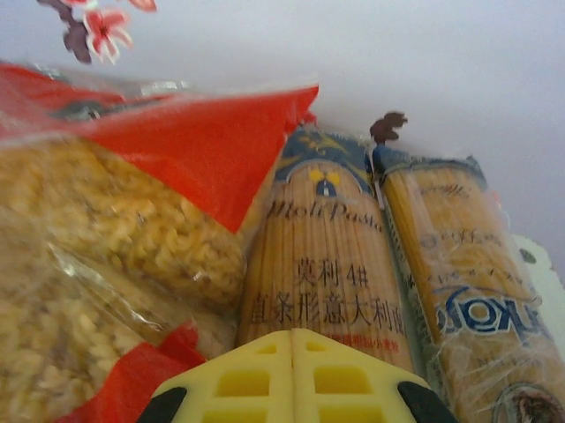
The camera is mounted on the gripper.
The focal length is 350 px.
which is nearer, point (445, 140) or point (247, 371) point (247, 371)
From this vantage point, how far off is point (365, 48)? around 30.6 centimetres
Say whether point (440, 340) sits closer to the lens than point (320, 128) does. Answer yes or no. yes
Point (386, 118) — depth? around 35.1 centimetres
Find the distance between point (461, 308) and the camera. around 15.7 centimetres
How far are point (386, 118) and point (320, 128) from each other? around 6.8 centimetres
Let me check the distance from point (445, 140) to point (461, 308). around 24.9 centimetres
what is distance between point (247, 371) and point (365, 48) around 30.7 centimetres
